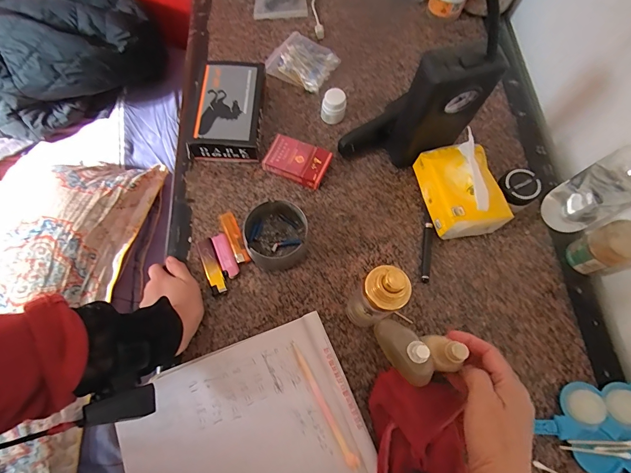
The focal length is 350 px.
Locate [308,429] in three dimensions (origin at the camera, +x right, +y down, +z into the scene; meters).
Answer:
(-0.011, 0.223, 0.411)

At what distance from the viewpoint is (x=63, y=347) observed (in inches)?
10.61

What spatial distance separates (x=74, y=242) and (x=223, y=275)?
412 millimetres

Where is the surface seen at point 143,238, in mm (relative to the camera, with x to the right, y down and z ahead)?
(-411, 6, 797)

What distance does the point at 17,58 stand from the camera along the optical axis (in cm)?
76.5

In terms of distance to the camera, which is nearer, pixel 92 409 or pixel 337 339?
pixel 92 409

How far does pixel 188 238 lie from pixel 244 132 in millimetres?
173

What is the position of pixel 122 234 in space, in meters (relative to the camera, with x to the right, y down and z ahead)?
(-0.428, -0.005, 0.739)

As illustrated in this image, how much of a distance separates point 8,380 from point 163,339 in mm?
166

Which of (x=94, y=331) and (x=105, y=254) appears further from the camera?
(x=105, y=254)

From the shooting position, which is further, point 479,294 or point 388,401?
point 479,294

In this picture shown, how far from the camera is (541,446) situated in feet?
1.41

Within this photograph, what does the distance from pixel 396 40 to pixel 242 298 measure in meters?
0.52

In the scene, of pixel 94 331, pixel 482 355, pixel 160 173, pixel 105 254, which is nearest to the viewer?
pixel 94 331

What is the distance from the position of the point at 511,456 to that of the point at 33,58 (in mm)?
1112

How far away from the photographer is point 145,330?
353 mm

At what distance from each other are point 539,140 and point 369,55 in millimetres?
302

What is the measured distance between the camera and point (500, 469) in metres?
0.31

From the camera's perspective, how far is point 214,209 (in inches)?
20.11

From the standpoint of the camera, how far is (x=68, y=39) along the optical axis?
0.75 m

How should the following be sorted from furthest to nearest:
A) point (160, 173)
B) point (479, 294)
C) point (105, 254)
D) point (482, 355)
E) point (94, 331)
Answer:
point (160, 173) > point (105, 254) > point (479, 294) > point (482, 355) > point (94, 331)

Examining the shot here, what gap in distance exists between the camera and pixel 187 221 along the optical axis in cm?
50.1

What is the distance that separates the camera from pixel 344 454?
0.40 m
